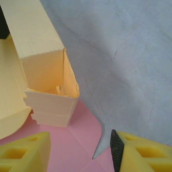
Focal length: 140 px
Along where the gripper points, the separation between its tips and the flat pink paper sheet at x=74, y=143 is 2.7 inches.
